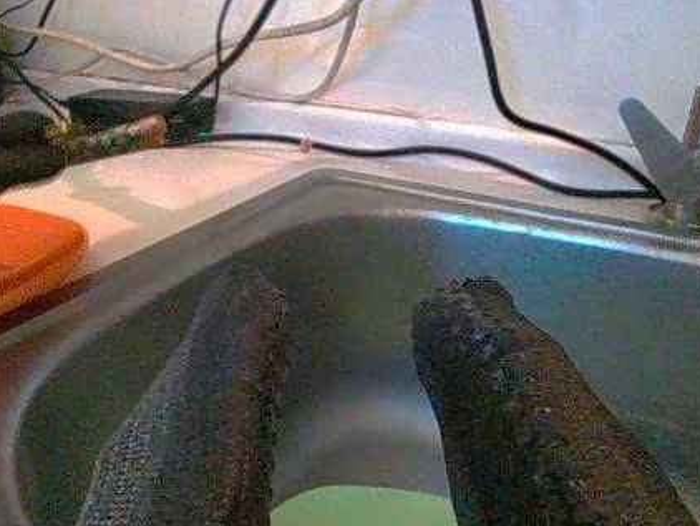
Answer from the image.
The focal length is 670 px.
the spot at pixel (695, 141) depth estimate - 16.9 inches
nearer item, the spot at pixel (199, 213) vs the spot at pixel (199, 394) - the spot at pixel (199, 394)
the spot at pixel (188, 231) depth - 16.0 inches
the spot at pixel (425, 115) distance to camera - 22.0 inches
